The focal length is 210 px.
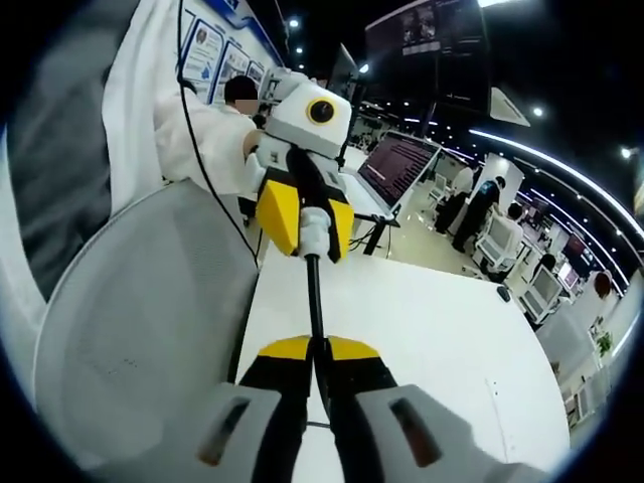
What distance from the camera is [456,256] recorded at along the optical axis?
294.1cm

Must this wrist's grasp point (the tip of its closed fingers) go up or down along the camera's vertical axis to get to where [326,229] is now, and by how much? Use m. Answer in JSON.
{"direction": "up", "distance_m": 0.069}

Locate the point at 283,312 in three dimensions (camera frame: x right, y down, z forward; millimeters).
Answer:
(-73, 135, 391)

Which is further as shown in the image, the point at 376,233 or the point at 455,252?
the point at 455,252

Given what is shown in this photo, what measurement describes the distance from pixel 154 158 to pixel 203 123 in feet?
0.278

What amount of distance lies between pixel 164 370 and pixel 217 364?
106mm

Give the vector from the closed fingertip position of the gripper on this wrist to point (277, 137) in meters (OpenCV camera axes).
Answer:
(-0.046, -0.164, 0.059)

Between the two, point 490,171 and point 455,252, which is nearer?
point 455,252

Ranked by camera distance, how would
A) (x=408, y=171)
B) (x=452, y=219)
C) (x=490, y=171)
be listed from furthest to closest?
(x=490, y=171), (x=452, y=219), (x=408, y=171)

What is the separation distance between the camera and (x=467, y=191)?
3050 millimetres

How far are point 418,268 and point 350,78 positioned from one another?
1.347 metres

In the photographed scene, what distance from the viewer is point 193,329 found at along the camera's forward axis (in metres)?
0.238

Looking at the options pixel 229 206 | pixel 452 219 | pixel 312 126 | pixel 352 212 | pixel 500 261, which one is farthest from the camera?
pixel 452 219

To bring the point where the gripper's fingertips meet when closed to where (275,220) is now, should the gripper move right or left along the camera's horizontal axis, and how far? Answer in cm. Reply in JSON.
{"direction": "left", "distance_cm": 3.0}

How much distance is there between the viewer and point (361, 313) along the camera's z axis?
0.448 meters

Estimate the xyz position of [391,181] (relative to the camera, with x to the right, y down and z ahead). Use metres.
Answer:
(0.211, -0.182, 0.589)

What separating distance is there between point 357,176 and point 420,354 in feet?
2.168

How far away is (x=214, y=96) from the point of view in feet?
6.602

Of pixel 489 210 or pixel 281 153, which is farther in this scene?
pixel 489 210

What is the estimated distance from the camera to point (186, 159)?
9.23 inches

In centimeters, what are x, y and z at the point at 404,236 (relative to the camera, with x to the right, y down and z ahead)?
(119.4, -8.4, 289.0)

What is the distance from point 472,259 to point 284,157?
12.734 ft

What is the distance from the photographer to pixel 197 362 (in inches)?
8.82

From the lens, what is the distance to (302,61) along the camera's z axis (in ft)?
11.818

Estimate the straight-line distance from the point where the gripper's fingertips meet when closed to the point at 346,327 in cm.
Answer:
30.4

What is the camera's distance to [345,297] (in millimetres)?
477

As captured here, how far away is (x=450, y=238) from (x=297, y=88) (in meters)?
4.198
